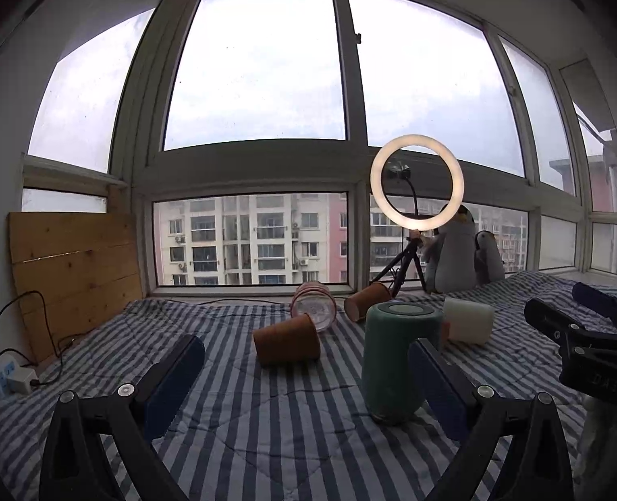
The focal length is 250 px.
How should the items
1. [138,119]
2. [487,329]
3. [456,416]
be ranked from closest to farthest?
1. [456,416]
2. [487,329]
3. [138,119]

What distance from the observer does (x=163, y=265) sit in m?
0.734

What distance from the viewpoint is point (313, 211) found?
0.756m

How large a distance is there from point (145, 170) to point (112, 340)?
53.2 centimetres

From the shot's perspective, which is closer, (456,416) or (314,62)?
(456,416)

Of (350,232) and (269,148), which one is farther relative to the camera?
(350,232)

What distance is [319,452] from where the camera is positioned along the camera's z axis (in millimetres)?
166

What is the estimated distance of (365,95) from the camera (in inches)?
28.14

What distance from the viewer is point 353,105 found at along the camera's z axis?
0.676m

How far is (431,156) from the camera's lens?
2.270 feet

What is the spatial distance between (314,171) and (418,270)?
42.1 cm

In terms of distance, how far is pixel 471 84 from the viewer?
2.437ft

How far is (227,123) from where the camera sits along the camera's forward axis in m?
0.668

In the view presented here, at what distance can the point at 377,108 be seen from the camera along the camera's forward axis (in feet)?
2.377

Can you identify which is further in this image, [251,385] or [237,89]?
[237,89]

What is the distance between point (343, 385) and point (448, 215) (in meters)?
0.498

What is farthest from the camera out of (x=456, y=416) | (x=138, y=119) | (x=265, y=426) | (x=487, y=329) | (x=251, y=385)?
(x=138, y=119)

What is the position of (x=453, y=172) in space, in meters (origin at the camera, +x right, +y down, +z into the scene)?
(0.356, -0.197, 0.513)

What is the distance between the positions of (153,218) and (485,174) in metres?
1.190

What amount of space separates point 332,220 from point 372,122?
36.6 cm

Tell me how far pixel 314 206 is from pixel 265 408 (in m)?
0.611

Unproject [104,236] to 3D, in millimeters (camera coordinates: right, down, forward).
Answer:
(-530, -45, 487)

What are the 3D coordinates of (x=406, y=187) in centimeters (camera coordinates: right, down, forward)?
(28.3, -18.5, 66.3)
